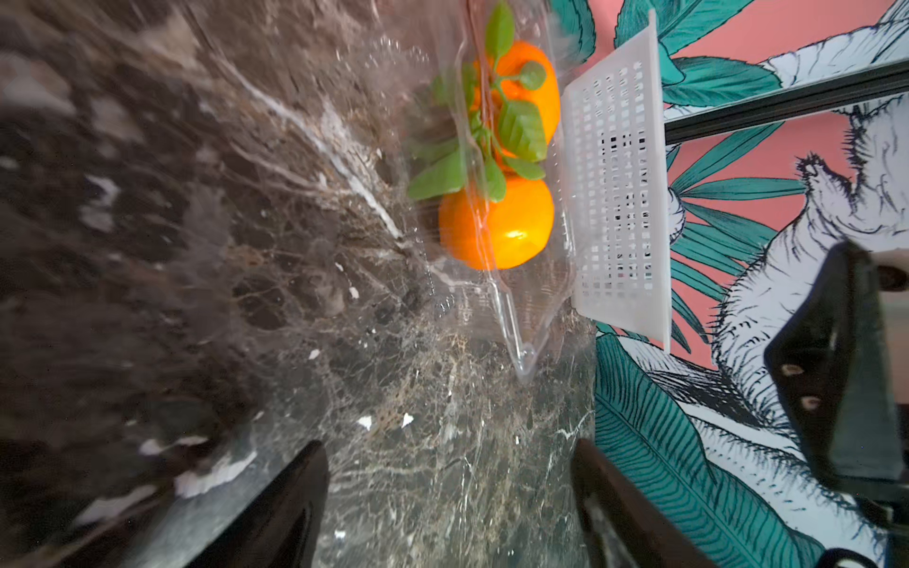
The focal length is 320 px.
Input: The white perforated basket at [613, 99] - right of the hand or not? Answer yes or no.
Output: Yes.
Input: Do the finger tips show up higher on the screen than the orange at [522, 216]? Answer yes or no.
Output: No.
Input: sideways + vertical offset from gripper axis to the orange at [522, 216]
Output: Right: 3.7 cm, up: 4.3 cm.
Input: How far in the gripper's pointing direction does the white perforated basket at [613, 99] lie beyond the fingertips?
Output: Around 33.5 cm.
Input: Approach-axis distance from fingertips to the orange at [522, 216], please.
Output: Around 8.7 cm.
